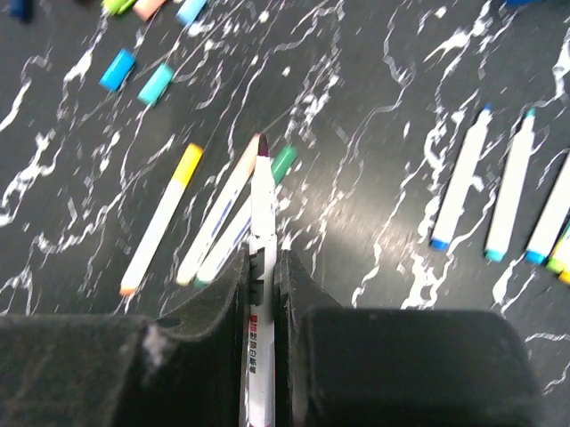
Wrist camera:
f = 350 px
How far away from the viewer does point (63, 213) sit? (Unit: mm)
278 mm.
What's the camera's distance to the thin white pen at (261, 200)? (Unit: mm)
141 mm.
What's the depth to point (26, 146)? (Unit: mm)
284 mm.
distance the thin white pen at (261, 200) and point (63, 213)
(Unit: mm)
217 mm.
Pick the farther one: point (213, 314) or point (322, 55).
Point (322, 55).
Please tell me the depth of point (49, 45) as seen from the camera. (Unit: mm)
287 mm.
